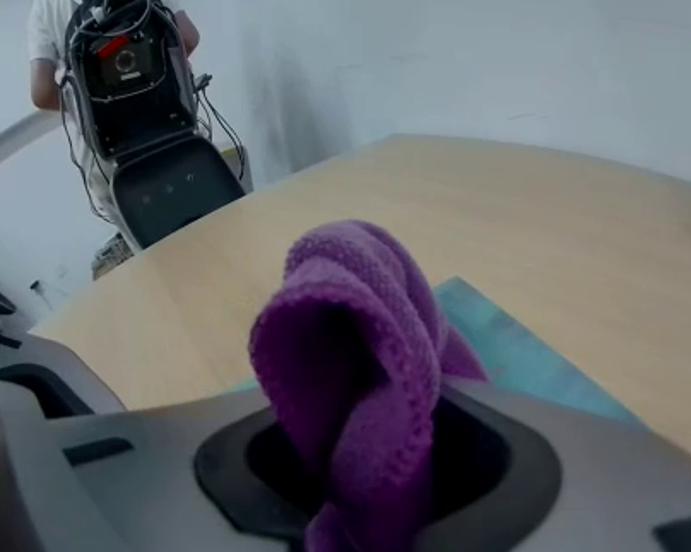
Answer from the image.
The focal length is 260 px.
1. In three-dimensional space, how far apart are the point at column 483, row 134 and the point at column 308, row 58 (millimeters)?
723 mm
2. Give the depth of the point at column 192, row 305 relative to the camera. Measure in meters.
0.258 m
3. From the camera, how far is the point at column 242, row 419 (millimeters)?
69 mm
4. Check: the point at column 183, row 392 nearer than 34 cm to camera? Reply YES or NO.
YES
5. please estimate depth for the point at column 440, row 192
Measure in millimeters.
346 mm
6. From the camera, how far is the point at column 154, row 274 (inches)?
12.8 in
